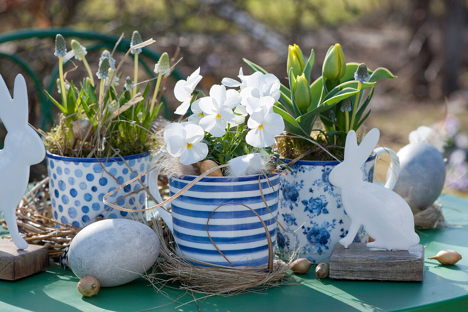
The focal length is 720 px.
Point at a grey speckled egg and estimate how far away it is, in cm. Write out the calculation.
Location: (113, 251)
Edges: (69, 258), (158, 244)
Apparent span = sqrt((158 - 69)**2 + (258 - 244)**2) = 90 px
Physical span ~ 7.3 cm
Depth = focal length * physical span / apparent span = 720 * 7.3 / 90 = 58.4 cm
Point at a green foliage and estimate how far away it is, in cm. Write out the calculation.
Location: (323, 94)
Edges: (248, 66), (394, 77)
Apparent span = sqrt((394 - 248)**2 + (77 - 66)**2) = 146 px
Physical span ~ 13.1 cm
Depth = focal length * physical span / apparent span = 720 * 13.1 / 146 = 64.6 cm
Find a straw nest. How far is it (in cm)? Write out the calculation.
Location: (210, 271)
Edges: (157, 263), (285, 283)
Apparent span = sqrt((285 - 157)**2 + (283 - 263)**2) = 130 px
Physical span ~ 10.5 cm
Depth = focal length * physical span / apparent span = 720 * 10.5 / 130 = 58.2 cm
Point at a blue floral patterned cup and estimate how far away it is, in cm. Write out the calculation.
Location: (318, 207)
Edges: (279, 250), (378, 147)
Apparent span = sqrt((378 - 279)**2 + (250 - 147)**2) = 143 px
Physical span ~ 12.6 cm
Depth = focal length * physical span / apparent span = 720 * 12.6 / 143 = 63.4 cm
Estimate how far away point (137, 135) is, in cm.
68.7
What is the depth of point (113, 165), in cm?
64.5
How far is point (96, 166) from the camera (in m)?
0.641
